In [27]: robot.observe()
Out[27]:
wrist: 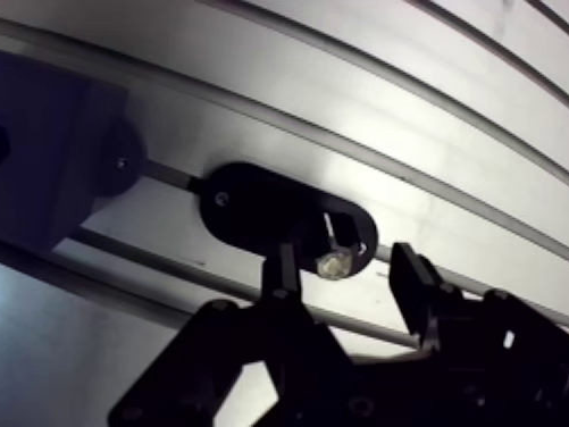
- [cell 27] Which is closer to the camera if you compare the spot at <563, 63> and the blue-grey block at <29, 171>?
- The blue-grey block at <29, 171> is closer to the camera.
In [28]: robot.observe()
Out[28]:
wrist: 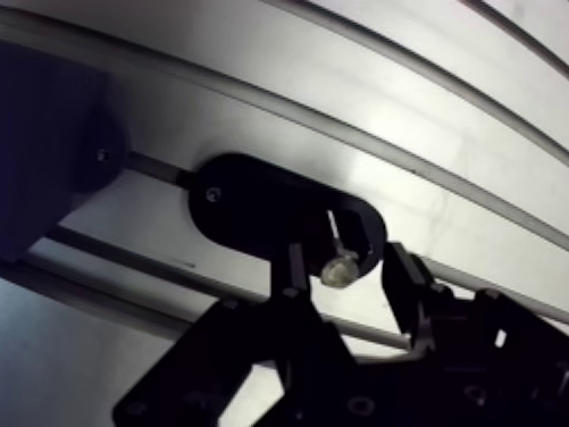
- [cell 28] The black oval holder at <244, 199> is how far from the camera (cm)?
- The camera is 20.5 cm from the black oval holder at <244, 199>.
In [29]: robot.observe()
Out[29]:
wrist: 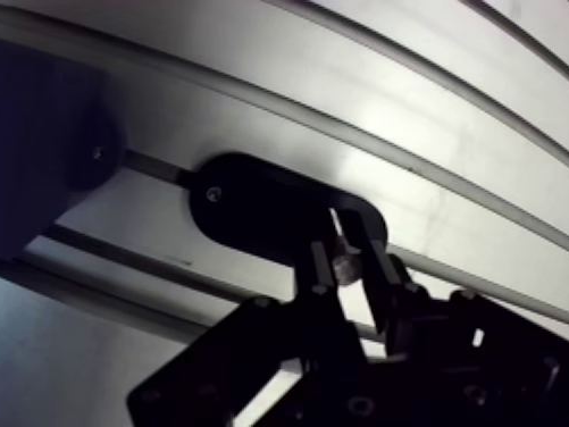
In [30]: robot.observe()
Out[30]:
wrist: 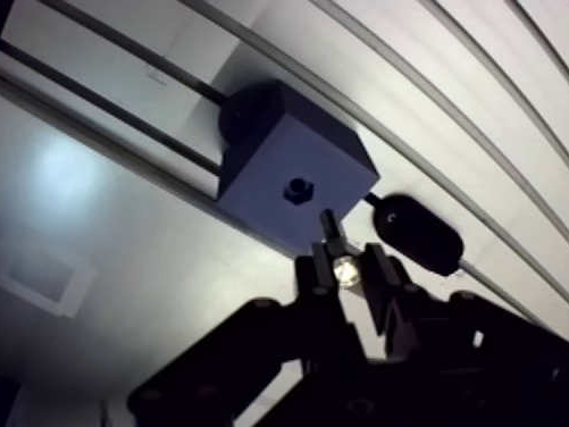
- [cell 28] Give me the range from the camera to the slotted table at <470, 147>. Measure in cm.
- Somewhere near 22.7 cm.
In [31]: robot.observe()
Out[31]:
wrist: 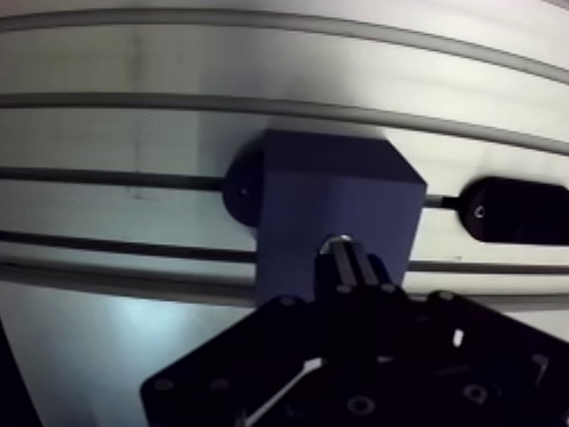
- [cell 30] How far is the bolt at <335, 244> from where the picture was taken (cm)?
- Roughly 17.7 cm.
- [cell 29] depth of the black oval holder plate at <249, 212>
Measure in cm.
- It's roughly 20.8 cm from the lens.
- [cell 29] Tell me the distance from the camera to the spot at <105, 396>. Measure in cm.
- Roughly 22.6 cm from the viewpoint.
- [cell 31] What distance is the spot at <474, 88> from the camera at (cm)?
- The spot at <474, 88> sits about 24.2 cm away.
